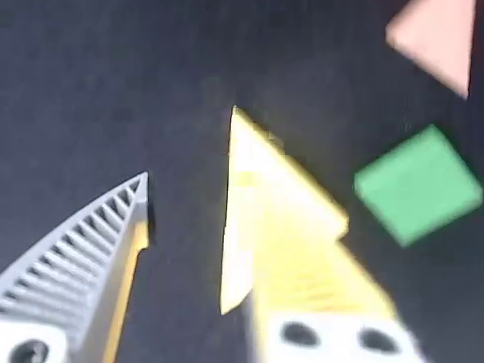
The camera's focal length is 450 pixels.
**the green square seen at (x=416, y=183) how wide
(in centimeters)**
3.9

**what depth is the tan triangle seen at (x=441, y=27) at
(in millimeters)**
153

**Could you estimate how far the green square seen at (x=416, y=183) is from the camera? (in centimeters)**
17.8

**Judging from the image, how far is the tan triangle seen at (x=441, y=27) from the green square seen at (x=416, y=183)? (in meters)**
0.061

